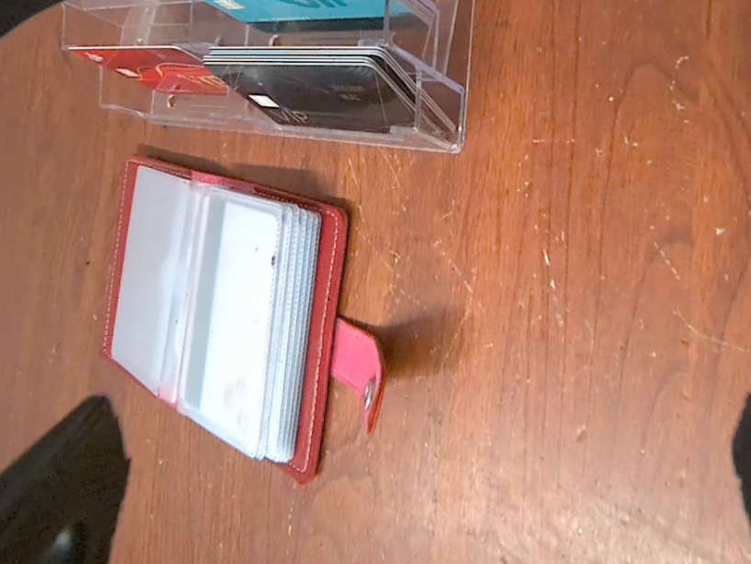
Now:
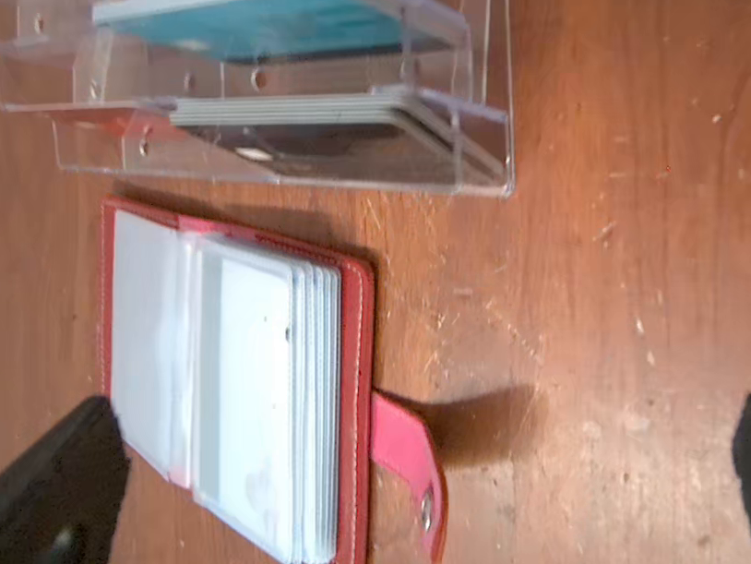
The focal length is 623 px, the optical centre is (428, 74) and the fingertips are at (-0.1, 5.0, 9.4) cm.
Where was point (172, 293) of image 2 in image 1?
[180, 232]
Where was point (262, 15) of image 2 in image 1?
out of view
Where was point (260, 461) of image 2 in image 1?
[239, 371]
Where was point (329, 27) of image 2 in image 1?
out of view
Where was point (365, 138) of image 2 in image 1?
[351, 85]
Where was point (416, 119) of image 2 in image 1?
[390, 69]
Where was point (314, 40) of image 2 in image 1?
[320, 8]
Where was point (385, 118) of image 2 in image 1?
[367, 64]
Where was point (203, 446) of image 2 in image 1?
[191, 363]
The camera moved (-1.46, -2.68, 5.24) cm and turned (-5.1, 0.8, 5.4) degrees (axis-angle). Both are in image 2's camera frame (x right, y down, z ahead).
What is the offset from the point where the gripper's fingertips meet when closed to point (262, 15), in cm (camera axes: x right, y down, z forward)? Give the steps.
In image 1: out of view, so can't triangulate
Depth by eye ≈ 15.0 cm
Right of the camera = (x − centre x) × depth / focal length = (262 − 428) × 15.0 / 623 = -4.0 cm
Down from the camera = (y − centre y) × depth / focal length = (15 − 74) × 15.0 / 623 = -1.4 cm
Offset = (right, down, depth) − fingertips = (-4.0, -1.4, 15.0) − (-0.1, 5.0, 9.4) = (-3.9, -6.4, 5.6) cm
Between the fingers? no
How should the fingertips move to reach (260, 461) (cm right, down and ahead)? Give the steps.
In image 1: (239, 371)
Lens distortion: small
Without the rotation = (239, 371) rotated by (5.1, -0.8, -5.4) degrees = (262, 323)
Disparity in y = 323 − 461 = -138 px
Pixels from centre = 323 − 74 = 249 px
Depth = (focal length × move down − pixels from centre × move ahead) / disparity = (623 × (-2.68) − 249 × 5.24) / (-138) = (-1669.64 − 1304.76) / (-138) = -2974.4 / (-138) = 21.6 cm
Right of the camera ≈ -5.8 cm
Down from the camera ≈ 12.6 cm
Offset = (right, down, depth) − fingertips = (-5.8, 12.6, 21.6) − (-0.1, 5.0, 9.4) = (-5.7, 7.6, 12.2) cm
Between the fingers? no
